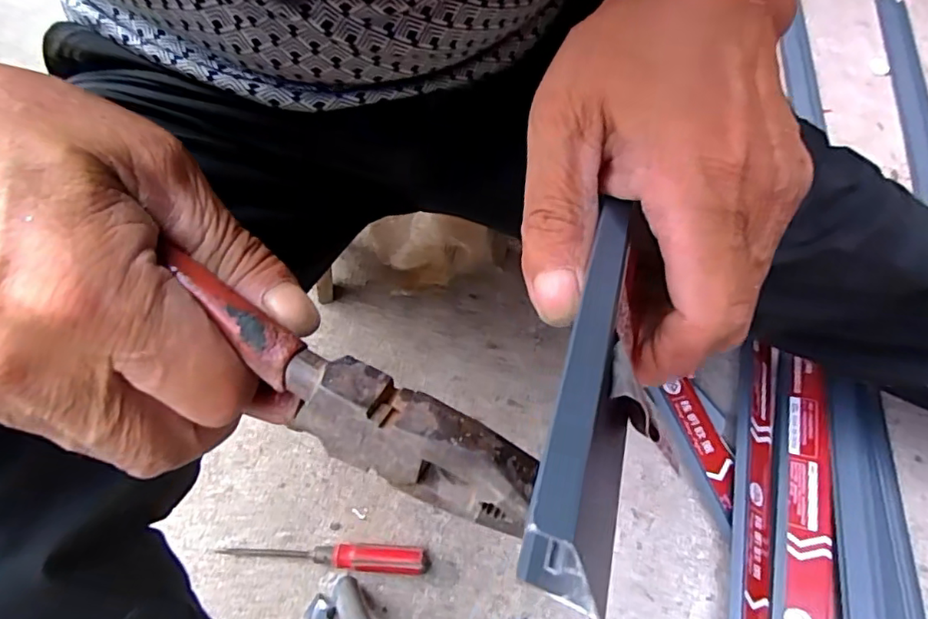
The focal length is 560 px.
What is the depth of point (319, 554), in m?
0.531
